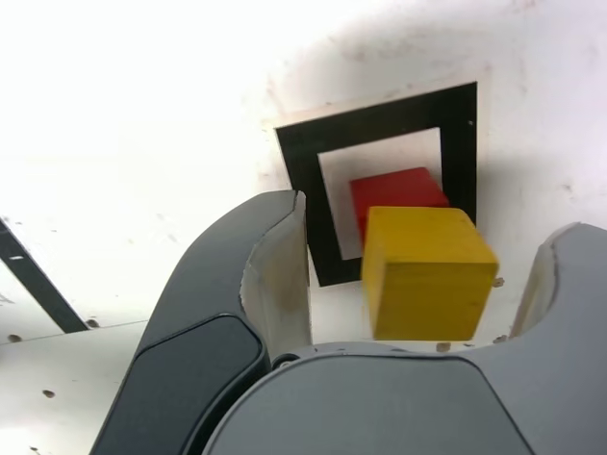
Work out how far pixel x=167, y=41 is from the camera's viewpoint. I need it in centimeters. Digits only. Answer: 16.5
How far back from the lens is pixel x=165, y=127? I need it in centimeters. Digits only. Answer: 18.6
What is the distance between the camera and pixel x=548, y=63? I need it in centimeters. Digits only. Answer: 16.9
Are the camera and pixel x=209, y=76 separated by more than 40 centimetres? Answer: no
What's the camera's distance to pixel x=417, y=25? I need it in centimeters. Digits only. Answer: 16.1
